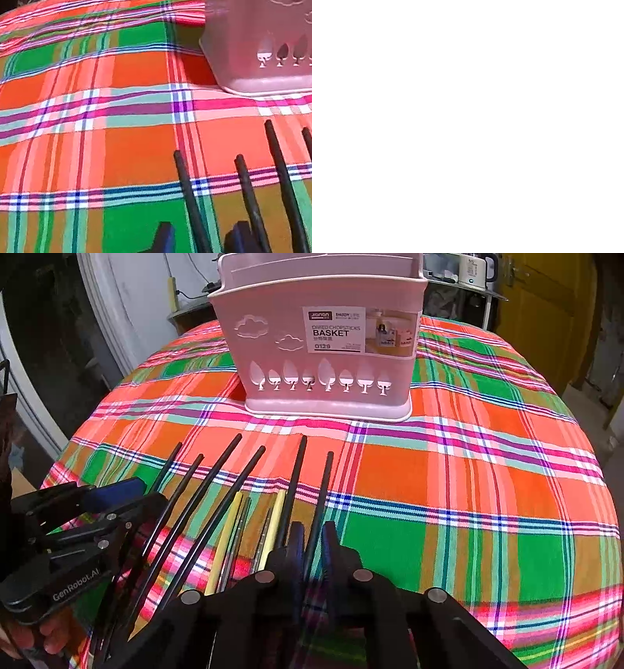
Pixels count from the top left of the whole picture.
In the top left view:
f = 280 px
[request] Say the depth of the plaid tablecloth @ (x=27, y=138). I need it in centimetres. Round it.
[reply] 18
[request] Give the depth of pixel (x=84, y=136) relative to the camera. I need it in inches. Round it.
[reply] 7
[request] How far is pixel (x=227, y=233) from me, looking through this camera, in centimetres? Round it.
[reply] 11
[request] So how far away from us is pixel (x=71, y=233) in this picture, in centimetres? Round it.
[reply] 13
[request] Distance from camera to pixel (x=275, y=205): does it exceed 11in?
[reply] no
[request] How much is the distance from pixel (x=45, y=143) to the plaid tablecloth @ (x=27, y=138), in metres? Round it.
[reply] 0.02
